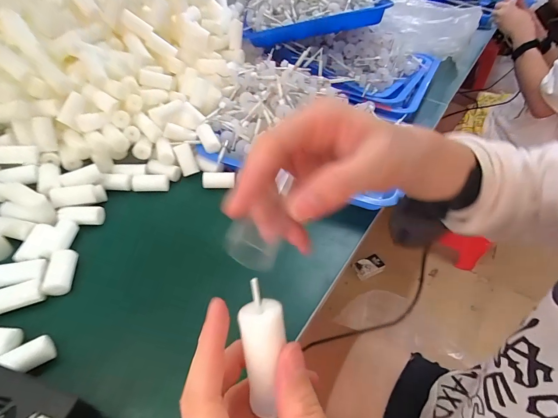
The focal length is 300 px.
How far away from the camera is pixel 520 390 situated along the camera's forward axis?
0.241 meters

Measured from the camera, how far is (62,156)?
14.60 inches

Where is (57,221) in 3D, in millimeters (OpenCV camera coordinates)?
(-239, 14, 329)

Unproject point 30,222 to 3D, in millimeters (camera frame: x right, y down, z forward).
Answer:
(-263, 15, 322)

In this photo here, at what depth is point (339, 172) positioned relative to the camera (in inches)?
5.87

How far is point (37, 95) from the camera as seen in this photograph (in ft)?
1.143

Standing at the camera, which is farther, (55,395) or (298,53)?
(298,53)

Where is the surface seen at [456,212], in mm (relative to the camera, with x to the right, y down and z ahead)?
(159, 3, 272)

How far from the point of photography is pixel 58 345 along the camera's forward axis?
0.253 metres

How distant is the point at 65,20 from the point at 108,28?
0.157 feet

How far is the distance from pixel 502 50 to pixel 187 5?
2415 millimetres

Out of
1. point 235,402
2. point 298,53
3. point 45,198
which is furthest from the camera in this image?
point 298,53

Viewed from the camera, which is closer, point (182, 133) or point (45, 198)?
point (45, 198)

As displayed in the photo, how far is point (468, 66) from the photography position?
0.852 m

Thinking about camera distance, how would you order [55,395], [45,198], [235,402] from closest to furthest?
[235,402], [55,395], [45,198]

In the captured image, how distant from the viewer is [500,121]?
0.965 metres

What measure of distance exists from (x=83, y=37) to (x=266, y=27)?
0.860ft

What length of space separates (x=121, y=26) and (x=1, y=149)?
0.718 feet

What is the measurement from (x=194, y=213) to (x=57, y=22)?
294mm

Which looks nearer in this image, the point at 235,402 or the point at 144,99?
the point at 235,402

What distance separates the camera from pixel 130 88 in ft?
1.281

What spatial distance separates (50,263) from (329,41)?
1.769 feet

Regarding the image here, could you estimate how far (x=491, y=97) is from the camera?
119.9 cm
